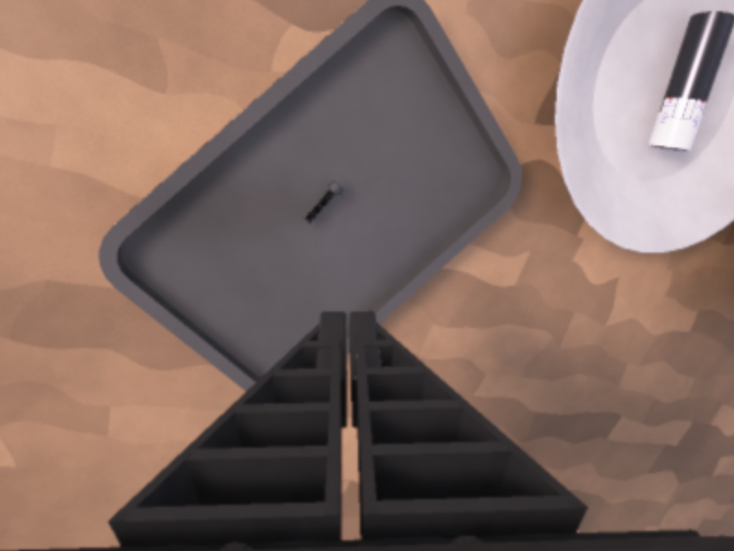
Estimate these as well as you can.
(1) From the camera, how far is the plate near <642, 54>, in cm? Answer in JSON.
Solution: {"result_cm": 25.0}
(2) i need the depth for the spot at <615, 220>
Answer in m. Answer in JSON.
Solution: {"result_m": 0.266}
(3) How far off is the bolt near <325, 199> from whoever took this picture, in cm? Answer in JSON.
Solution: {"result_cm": 21.7}
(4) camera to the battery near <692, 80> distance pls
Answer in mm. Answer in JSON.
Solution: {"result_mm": 245}
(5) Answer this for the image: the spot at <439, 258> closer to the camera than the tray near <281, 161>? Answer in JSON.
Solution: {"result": false}
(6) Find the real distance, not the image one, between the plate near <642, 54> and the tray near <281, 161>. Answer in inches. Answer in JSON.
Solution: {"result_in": 8.3}
